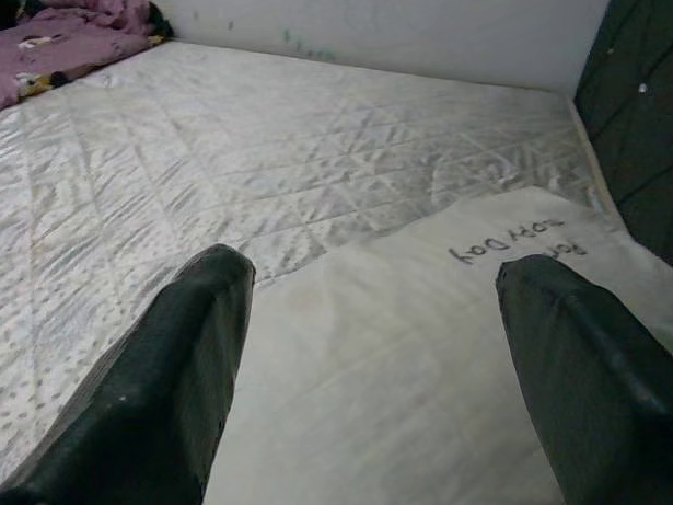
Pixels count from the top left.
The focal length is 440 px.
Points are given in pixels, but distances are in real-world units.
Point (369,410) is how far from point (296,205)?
Roughly 51.1 cm.
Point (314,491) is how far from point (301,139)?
Roughly 79.1 cm.
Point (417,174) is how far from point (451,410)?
Roughly 62.1 cm.
